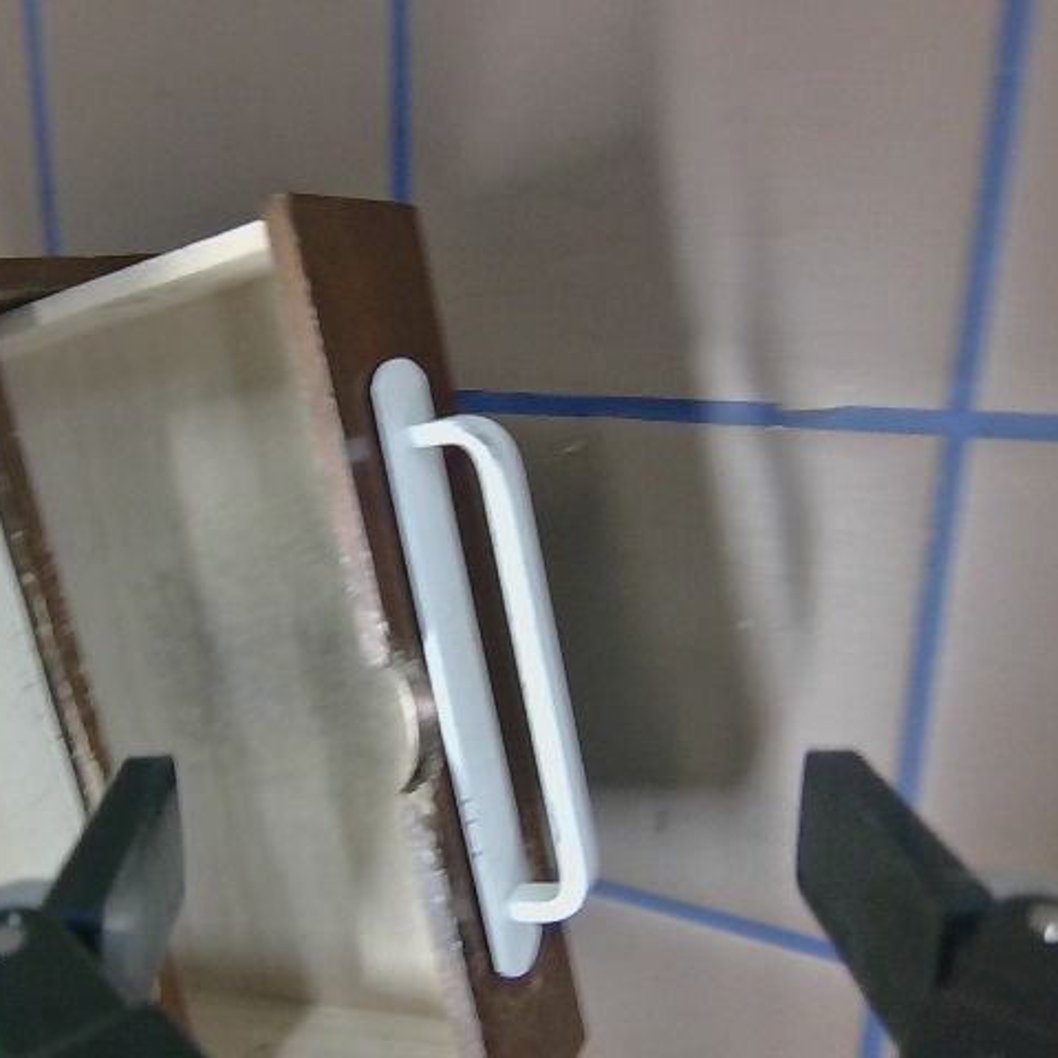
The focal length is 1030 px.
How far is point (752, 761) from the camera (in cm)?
45.3
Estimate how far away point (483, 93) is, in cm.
44.3
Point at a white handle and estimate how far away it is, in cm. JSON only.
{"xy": [514, 902], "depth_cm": 31.4}
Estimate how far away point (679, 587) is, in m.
0.451
